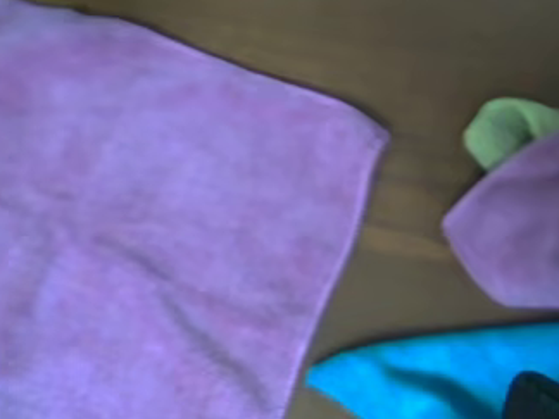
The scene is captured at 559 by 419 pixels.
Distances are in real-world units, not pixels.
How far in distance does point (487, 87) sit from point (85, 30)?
262mm

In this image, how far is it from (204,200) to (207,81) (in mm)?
78

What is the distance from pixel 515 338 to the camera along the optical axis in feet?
1.078

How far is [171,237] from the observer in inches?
13.37

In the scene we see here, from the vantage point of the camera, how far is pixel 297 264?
0.338 m

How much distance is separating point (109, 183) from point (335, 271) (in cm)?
15.0

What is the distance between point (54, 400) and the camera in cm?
32.3

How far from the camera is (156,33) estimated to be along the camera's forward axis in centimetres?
36.4

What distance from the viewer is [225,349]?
328mm

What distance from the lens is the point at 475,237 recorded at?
0.330 metres

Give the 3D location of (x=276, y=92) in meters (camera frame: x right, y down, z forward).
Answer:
(-0.003, -0.075, 0.359)

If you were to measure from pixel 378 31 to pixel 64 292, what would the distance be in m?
0.258

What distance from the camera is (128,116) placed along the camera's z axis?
1.153 ft

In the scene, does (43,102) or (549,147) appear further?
(43,102)

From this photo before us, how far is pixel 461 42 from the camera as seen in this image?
369 mm

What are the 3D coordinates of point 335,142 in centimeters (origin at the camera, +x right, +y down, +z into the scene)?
(3.4, -4.2, 35.4)

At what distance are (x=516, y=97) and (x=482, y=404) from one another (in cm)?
18.7

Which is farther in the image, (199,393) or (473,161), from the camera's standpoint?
(473,161)

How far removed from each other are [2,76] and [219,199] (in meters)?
0.168

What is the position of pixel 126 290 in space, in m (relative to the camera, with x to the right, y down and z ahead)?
(-0.093, 0.049, 0.334)

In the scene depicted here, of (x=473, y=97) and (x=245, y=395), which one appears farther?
(x=473, y=97)
